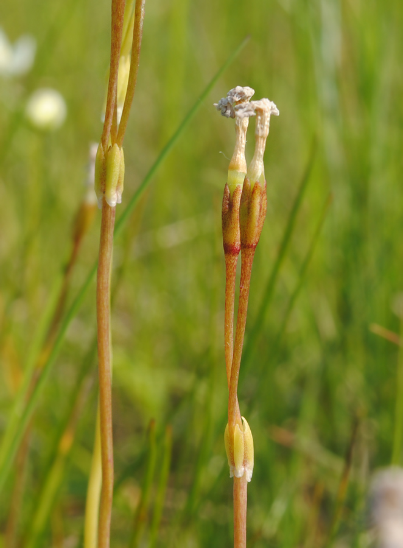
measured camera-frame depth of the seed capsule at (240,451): 0.122 m.
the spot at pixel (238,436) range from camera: 0.122 m.
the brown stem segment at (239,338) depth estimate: 0.116 m.
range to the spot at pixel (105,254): 0.119 m.
